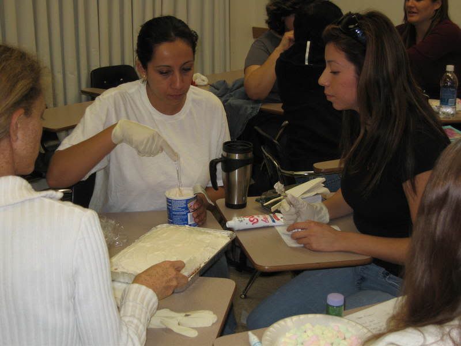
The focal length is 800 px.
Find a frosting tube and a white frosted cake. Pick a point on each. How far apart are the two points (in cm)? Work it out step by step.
Frosting tube: at (255, 221), depth ≈ 201.0 cm
White frosted cake: at (168, 251), depth ≈ 185.5 cm
Difference in the image plane ≈ 21.6 cm
Depth difference = 201.0 - 185.5 = 15.5 cm
Straight-line distance = √(difference in the image plane² + depth difference²) = √(21.6² + 15.5²) = 26.6 cm
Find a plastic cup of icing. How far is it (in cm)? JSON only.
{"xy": [180, 206], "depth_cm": 198.6}
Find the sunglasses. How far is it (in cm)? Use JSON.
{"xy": [352, 27], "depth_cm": 199.5}
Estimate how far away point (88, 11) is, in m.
3.942
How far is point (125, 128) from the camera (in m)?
2.018
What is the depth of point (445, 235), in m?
1.337
